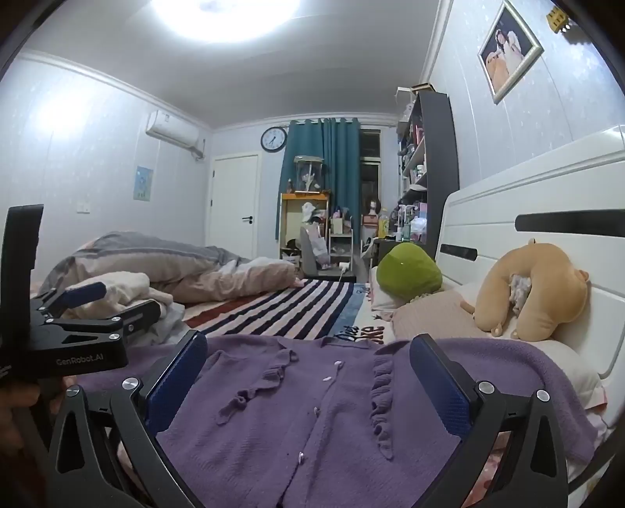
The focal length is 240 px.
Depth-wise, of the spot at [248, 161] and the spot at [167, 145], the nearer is the spot at [167, 145].
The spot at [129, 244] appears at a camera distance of sixty-seven centimetres.
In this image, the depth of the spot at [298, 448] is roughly twenty-seven centimetres.
